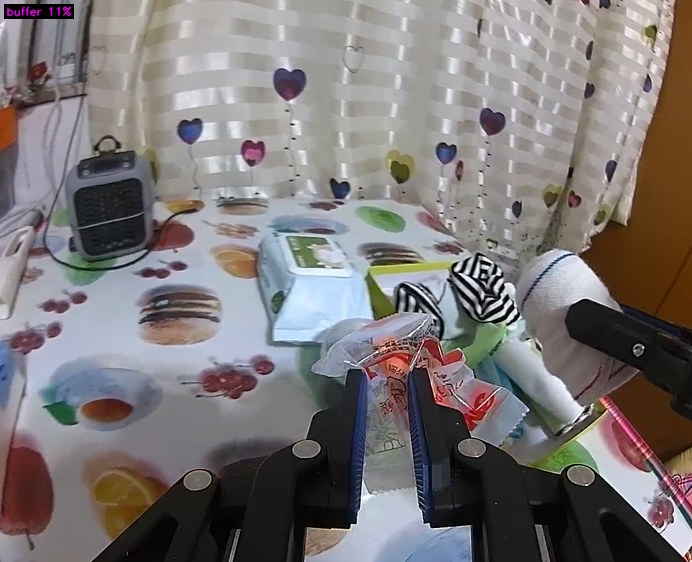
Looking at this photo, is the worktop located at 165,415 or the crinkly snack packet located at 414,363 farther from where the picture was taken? The worktop is farther.
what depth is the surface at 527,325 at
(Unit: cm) Approximately 16.2 cm.
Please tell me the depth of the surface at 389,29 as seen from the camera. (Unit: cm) Maybe 52.9 cm.
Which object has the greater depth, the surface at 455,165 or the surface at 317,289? The surface at 455,165 is further away.
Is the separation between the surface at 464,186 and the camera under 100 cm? Yes.
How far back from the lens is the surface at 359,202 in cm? Approximately 68.6 cm.
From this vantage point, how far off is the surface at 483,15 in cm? About 51.0 cm from the camera.
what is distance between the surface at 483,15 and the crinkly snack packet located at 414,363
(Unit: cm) 70.8 cm or so.
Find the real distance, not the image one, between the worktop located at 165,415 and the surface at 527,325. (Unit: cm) They're about 26.9 cm apart.
